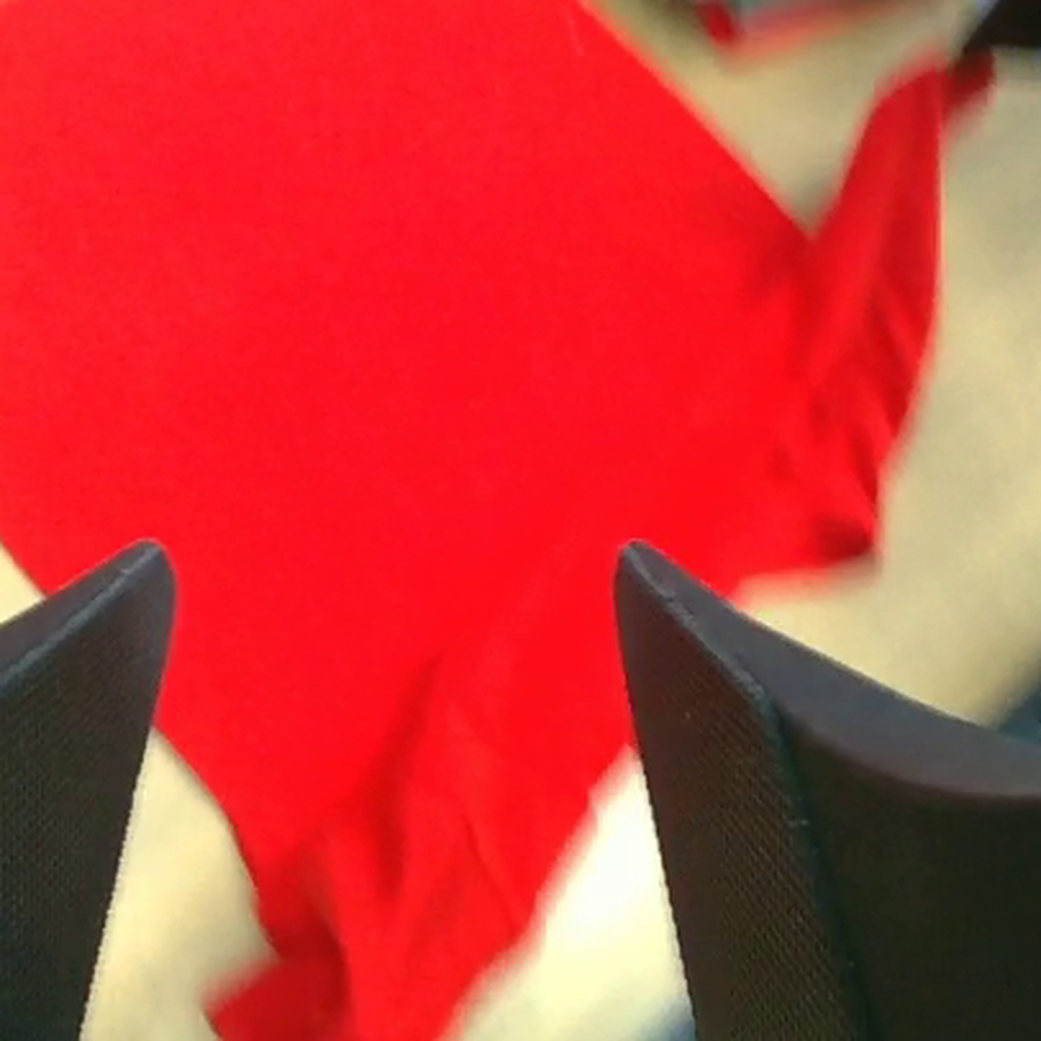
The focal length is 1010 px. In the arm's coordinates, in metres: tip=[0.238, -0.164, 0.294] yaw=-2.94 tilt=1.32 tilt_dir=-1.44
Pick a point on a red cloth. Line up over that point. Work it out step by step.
Red cloth: pixel (283, 247)
Spot straight below the gripper: (234, 779)
Error right in the image ≈ 0.003 m
Error up in the image ≈ 0.246 m
Image right, in the arm's axes = (cos(yaw), sin(yaw)) = (cos(-2.94), sin(-2.94)) = (-0.980, -0.200)
Image up, in the arm's axes = (-sin(yaw), cos(yaw)) = (0.200, -0.980)
Move = error right * image right + error up * image up = 0.003 * (-0.980, -0.200) + 0.246 * (0.200, -0.980) = (0.046, -0.242) m
New position = tip + move = (0.238, -0.164) + (0.046, -0.242) = (0.284, -0.406) m
Distance to move = sqrt(0.046^2 + (-0.242)^2) = 0.246 m
Lined up already (within 0.02 m)? 0.246 >= 0.02, so no
